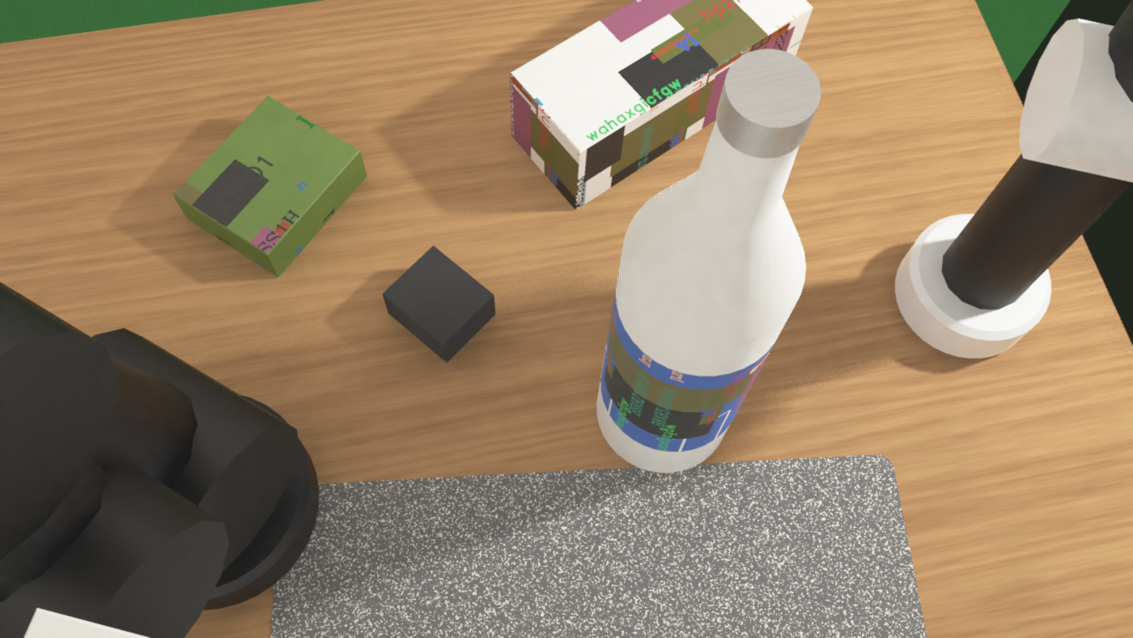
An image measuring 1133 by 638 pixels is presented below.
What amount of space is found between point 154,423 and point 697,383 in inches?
8.81

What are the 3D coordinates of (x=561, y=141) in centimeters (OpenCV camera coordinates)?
(-0.3, -10.3, 60.5)

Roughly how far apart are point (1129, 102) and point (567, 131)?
0.942 feet

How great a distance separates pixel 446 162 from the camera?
66.3 cm

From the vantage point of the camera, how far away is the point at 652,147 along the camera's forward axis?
65.1cm

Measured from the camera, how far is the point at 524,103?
2.037ft

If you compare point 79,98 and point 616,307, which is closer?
point 616,307

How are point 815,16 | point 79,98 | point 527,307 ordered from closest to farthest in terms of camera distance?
1. point 527,307
2. point 79,98
3. point 815,16

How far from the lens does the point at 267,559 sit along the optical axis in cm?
52.3

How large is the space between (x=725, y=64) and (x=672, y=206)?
0.260 meters

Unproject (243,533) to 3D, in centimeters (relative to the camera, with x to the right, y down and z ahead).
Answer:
(-15.3, 10.1, 49.1)

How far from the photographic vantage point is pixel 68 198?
644 mm

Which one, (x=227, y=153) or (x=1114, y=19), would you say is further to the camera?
(x=1114, y=19)

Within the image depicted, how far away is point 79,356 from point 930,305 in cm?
45.5

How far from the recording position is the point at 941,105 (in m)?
0.693

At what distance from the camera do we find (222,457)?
0.438 m

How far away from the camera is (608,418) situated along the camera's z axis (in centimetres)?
56.0
